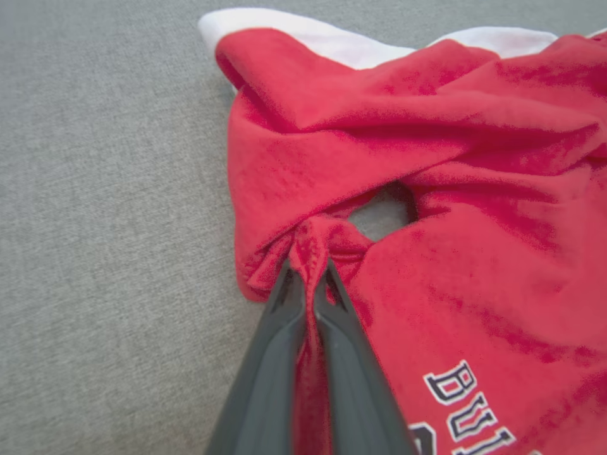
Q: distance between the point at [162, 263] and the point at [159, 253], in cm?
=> 0.4 cm.
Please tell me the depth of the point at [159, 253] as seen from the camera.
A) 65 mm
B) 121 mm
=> B)
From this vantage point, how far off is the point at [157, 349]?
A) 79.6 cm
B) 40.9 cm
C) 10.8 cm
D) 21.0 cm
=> C)
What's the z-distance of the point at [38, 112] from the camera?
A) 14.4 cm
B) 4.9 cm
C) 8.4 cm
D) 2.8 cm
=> A)
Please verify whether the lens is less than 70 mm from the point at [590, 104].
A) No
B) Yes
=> A)
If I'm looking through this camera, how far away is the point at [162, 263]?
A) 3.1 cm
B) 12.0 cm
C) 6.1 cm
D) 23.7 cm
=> B)
